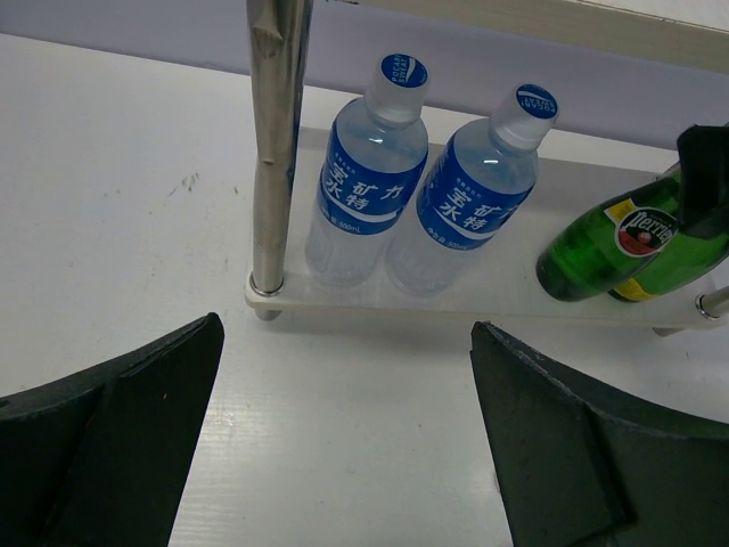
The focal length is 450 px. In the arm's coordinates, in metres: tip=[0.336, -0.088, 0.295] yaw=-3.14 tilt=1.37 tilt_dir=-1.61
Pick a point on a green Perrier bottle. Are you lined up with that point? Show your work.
Green Perrier bottle: at (621, 234)
Where the gripper would land if it went straight down: (286, 440)
Gap right in the picture: about 0.233 m
Gap up in the picture: about 0.141 m
Picture right, in the arm's axes = (cos(yaw), sin(yaw)) = (cos(-3.14), sin(-3.14)) = (-1.000, -0.002)
Picture up, in the arm's axes = (-sin(yaw), cos(yaw)) = (0.002, -1.000)
Move = gap right * picture right + gap up * picture up = 0.233 * (-1.000, -0.002) + 0.141 * (0.002, -1.000) = (-0.233, -0.141) m
Goal = tip + move = (0.336, -0.088) + (-0.233, -0.141) = (0.103, -0.229) m
Distance to move = sqrt((-0.233)^2 + (-0.141)^2) = 0.272 m
Lined up (within 0.02 m)? 0.272 >= 0.02, so no
